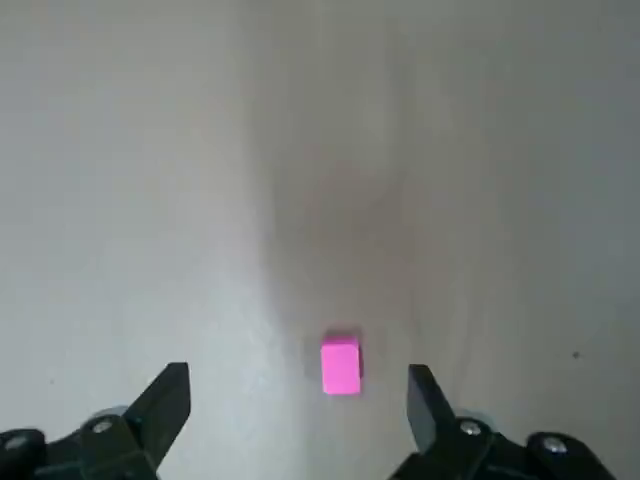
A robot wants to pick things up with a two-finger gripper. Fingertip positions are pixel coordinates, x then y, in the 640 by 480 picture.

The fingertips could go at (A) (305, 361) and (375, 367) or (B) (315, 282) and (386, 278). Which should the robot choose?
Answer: A

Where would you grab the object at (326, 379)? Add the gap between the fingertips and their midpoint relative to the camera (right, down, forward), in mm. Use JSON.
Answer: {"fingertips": [[306, 361], [375, 361]], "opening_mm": 45, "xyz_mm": [12, 74, 248]}

